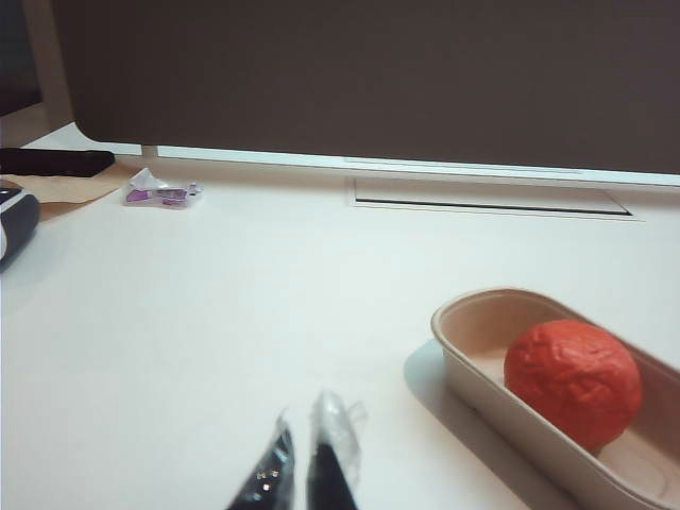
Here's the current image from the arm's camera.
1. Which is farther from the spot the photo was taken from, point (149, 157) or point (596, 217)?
Point (149, 157).
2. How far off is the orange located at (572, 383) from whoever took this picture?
Around 26.0cm.
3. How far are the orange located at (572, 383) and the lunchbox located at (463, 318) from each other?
Around 10.2cm.
